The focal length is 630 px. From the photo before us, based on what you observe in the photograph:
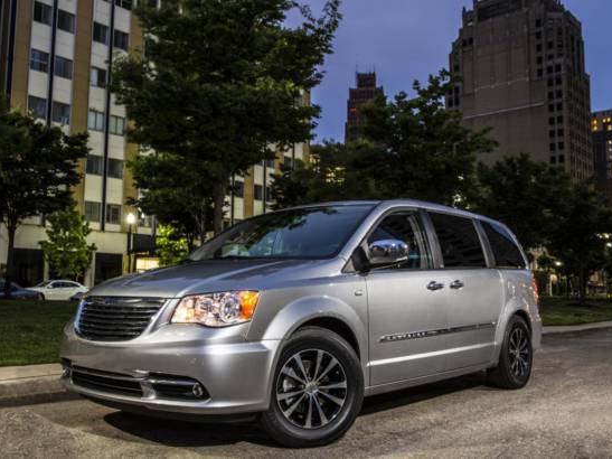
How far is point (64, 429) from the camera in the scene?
15.8 feet

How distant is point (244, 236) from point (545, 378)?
4.35 metres

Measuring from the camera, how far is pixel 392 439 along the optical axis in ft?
15.0

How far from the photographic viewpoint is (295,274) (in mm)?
4427

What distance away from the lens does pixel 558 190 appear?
106 ft

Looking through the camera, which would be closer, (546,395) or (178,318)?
(178,318)

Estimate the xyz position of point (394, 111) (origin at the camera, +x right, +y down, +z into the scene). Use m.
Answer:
(3.22, -4.31, 23.26)

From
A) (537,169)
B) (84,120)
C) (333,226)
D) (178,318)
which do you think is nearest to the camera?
(178,318)

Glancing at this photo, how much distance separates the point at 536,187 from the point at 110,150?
31563 mm

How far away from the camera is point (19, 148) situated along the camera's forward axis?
21.4 m

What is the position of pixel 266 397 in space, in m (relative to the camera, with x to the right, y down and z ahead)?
(-0.25, 1.09, 4.07)

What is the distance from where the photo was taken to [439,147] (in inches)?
876

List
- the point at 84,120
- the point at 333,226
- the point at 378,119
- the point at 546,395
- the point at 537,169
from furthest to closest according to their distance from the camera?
1. the point at 84,120
2. the point at 537,169
3. the point at 378,119
4. the point at 546,395
5. the point at 333,226

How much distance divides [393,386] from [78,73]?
155ft

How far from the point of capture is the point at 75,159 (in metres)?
28.6

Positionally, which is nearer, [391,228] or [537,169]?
[391,228]

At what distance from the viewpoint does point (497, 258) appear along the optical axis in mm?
6862

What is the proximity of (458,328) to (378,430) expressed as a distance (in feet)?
4.60

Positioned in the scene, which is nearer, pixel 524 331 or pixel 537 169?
pixel 524 331

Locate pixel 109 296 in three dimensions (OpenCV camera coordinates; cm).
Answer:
(-139, 47, 440)

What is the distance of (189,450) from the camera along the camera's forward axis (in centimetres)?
421

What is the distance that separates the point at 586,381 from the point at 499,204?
25.3 metres

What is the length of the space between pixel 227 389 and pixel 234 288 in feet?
2.11
